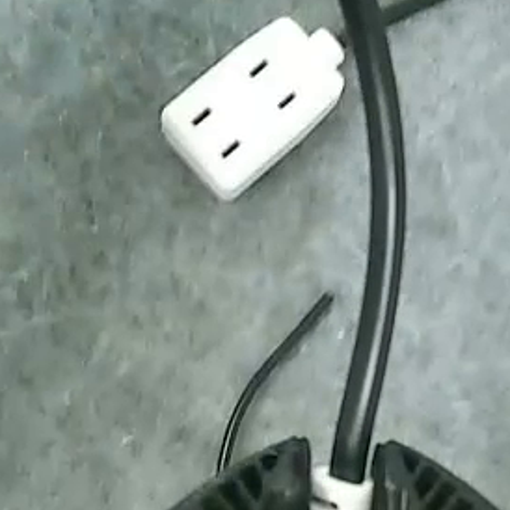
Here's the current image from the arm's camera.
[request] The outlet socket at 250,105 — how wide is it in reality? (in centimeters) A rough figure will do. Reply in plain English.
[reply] The outlet socket at 250,105 is roughly 3 centimeters across.
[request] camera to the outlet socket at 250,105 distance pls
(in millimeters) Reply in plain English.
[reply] The range from the camera to the outlet socket at 250,105 is 255 millimeters.
